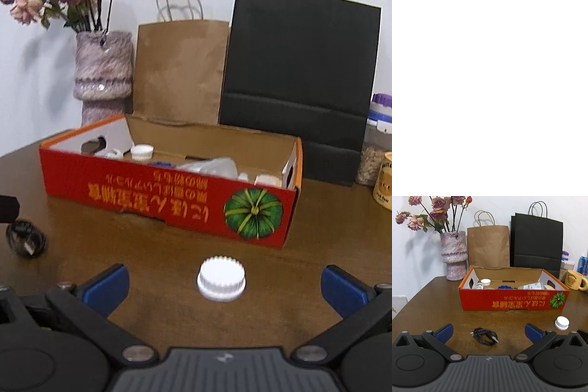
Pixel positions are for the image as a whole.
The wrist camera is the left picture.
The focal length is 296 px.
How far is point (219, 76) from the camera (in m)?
0.53
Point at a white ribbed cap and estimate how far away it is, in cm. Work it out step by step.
Position in the image: (222, 278)
Edges: (197, 276), (245, 281)
Size in pixels = sqrt((245 - 197)**2 + (281 - 276)**2) = 48 px
Actual size ~ 4.1 cm
Depth = focal length * actual size / size in pixels = 296 * 4.1 / 48 = 25.3 cm
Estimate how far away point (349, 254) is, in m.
0.31
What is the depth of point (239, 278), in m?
0.24
